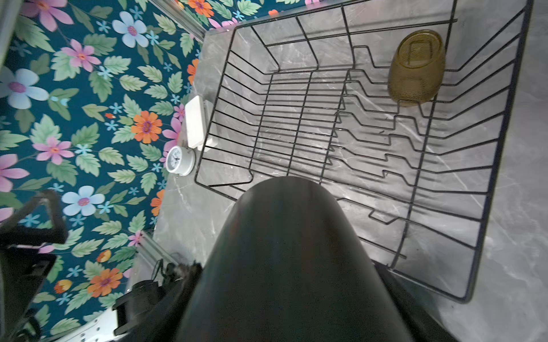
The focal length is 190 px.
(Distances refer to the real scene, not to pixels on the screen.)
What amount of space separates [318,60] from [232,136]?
0.952ft

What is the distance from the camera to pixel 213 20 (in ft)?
2.167

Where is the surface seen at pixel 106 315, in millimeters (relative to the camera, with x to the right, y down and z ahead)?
(-382, 299, 407)

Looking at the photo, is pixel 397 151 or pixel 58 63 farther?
pixel 58 63

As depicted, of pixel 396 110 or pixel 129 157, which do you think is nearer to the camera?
pixel 396 110

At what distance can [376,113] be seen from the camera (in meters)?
0.353

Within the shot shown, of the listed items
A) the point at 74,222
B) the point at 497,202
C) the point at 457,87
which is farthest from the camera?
the point at 74,222

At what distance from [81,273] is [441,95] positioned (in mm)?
1032

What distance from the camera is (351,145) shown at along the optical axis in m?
0.365

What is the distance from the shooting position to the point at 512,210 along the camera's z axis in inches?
9.96

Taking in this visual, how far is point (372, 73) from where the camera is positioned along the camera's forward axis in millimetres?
368

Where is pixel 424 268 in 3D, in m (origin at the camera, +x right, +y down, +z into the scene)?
(0.206, 0.146, 0.288)

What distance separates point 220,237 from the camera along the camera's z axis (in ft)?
0.282

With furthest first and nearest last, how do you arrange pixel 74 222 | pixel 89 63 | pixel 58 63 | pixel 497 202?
1. pixel 74 222
2. pixel 89 63
3. pixel 58 63
4. pixel 497 202

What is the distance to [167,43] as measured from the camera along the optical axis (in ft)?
2.212

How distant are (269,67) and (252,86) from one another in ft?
0.215

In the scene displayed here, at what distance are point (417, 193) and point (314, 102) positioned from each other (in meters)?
0.254

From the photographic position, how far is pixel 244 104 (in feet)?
1.767

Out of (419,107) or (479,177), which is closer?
(479,177)

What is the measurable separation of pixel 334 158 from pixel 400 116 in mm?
130

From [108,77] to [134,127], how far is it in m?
0.147

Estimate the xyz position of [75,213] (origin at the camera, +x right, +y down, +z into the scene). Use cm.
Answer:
(-62.6, 13.3, 56.8)

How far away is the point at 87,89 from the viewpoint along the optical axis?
54.0cm
